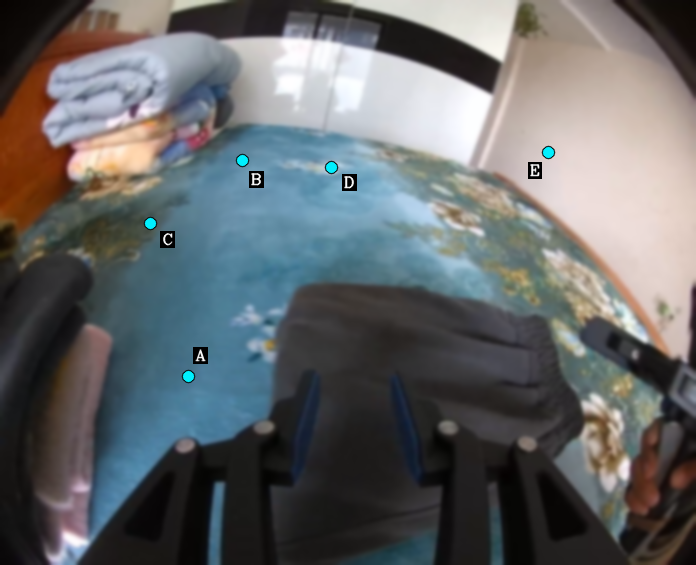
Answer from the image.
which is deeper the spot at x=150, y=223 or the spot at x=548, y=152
the spot at x=548, y=152
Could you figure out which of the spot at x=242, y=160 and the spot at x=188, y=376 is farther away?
the spot at x=242, y=160
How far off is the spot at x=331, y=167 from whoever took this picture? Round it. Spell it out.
sixty-six centimetres
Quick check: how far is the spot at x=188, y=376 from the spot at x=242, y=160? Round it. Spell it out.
sixty-four centimetres
